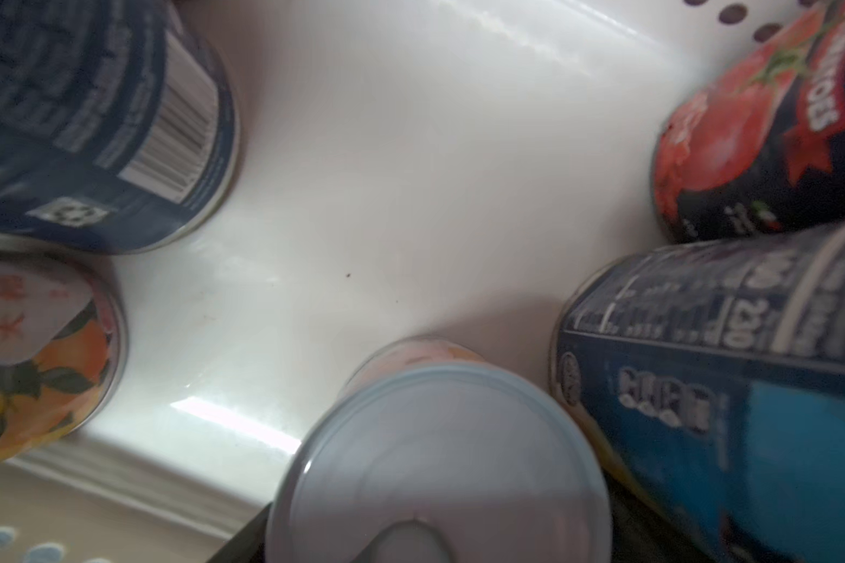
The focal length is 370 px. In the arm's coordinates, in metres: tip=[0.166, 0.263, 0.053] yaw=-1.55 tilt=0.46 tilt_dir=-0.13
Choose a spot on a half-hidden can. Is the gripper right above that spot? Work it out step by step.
Half-hidden can: at (84, 120)
Going straight down, the gripper lands at: (435, 453)
Gap right in the picture ≈ -0.076 m
Gap up in the picture ≈ 0.089 m
Picture right, in the arm's axes = (cos(yaw), sin(yaw)) = (cos(-1.55), sin(-1.55)) = (0.021, -1.000)
Picture up, in the arm's axes = (-sin(yaw), cos(yaw)) = (1.000, 0.021)
Move = gap right × picture right + gap up × picture up = -0.076 × (0.021, -1.000) + 0.089 × (1.000, 0.021) = (0.087, 0.078) m
Target = tip + move = (0.166, 0.263) + (0.087, 0.078) = (0.253, 0.341) m
Distance to move = √(0.087² + 0.078²) = 0.117 m
Lined up (within 0.02 m)? 0.117 ≥ 0.02, so no
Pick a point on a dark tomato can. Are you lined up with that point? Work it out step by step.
Dark tomato can: at (829, 128)
Going straight down, the gripper lands at: (435, 453)
Gap right in the picture ≈ 0.087 m
Gap up in the picture ≈ 0.091 m
Picture right, in the arm's axes = (cos(yaw), sin(yaw)) = (cos(-1.55), sin(-1.55)) = (0.021, -1.000)
Picture up, in the arm's axes = (-sin(yaw), cos(yaw)) = (1.000, 0.021)
Move = gap right × picture right + gap up × picture up = 0.087 × (0.021, -1.000) + 0.091 × (1.000, 0.021) = (0.093, -0.085) m
Target = tip + move = (0.166, 0.263) + (0.093, -0.085) = (0.259, 0.178) m
Distance to move = √(0.093² + (-0.085)²) = 0.126 m
Lined up (within 0.02 m)? 0.126 ≥ 0.02, so no
